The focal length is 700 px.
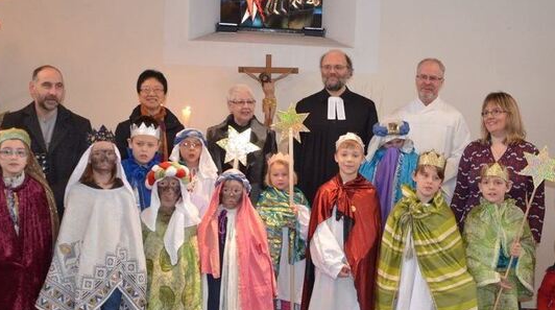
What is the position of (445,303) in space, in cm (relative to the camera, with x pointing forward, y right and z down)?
(451, 109, 96)

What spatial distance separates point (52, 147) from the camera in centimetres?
507

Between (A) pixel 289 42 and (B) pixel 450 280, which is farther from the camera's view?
(A) pixel 289 42

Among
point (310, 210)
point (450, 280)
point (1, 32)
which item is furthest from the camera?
point (1, 32)

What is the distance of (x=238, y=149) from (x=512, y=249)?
203cm

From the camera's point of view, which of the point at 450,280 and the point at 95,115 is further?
the point at 95,115

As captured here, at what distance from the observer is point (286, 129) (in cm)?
528

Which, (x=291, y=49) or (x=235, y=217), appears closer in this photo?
(x=235, y=217)

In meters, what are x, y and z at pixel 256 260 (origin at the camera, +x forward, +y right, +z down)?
(4.86, -0.15, 0.73)

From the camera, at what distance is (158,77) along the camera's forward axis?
19.1ft

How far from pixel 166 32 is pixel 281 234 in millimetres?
3124

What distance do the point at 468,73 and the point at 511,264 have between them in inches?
131

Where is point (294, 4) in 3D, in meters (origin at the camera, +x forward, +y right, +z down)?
(7.94, 0.19, -1.70)

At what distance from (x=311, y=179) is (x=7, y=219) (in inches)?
101

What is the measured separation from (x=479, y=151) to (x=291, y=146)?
4.38 ft

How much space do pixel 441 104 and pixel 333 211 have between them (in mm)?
1576

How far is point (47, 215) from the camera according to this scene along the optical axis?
4522 mm

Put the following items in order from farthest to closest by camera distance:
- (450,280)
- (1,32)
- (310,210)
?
(1,32), (310,210), (450,280)

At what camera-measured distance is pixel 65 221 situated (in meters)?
4.48

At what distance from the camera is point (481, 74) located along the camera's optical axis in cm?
746

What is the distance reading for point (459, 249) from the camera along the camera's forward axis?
180 inches

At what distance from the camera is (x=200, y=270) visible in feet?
15.7

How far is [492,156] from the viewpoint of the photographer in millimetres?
4918
